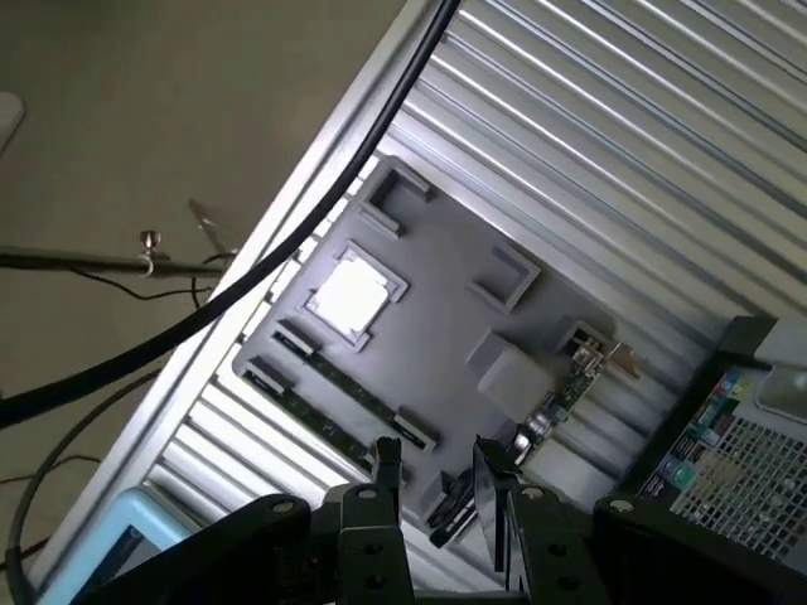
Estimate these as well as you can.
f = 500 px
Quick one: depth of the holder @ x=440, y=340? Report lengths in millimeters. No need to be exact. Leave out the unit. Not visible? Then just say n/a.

372

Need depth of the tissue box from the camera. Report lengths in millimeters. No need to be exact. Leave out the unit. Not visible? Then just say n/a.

n/a

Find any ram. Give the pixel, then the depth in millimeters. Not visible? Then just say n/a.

x=353, y=390, 364 mm

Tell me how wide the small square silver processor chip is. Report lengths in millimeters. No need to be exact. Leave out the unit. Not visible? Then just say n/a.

43

